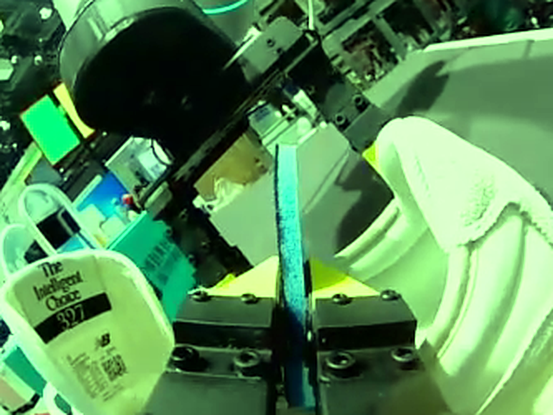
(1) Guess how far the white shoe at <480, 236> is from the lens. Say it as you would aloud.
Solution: Eight centimetres
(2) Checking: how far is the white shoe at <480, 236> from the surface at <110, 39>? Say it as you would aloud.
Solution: Fourteen centimetres
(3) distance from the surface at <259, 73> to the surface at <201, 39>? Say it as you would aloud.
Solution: Three centimetres
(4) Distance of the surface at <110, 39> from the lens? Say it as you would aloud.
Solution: Eleven centimetres
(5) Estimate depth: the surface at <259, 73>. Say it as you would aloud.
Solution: Fifteen centimetres
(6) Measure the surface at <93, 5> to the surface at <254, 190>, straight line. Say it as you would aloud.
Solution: Seventy-five centimetres
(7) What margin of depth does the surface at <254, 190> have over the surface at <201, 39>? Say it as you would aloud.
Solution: Seventy-two centimetres
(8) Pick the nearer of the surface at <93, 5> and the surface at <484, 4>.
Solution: The surface at <93, 5>
